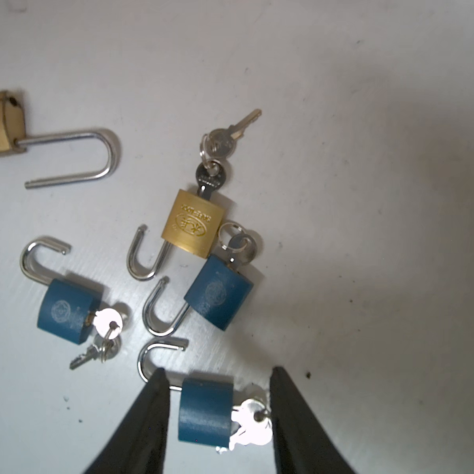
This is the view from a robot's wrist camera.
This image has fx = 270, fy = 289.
1. If you convert top-origin pixel y to y-up coordinates using y' = height - y, which has the smaller y', the key at pixel (224, 137) or the blue open-shackled metal padlock at pixel (217, 293)?
The blue open-shackled metal padlock.
2. If the photo is trimmed a little at a time from the bottom, which of the blue open-shackled metal padlock at pixel (217, 293) or the key at pixel (224, 137) gets cut off first?
The blue open-shackled metal padlock.
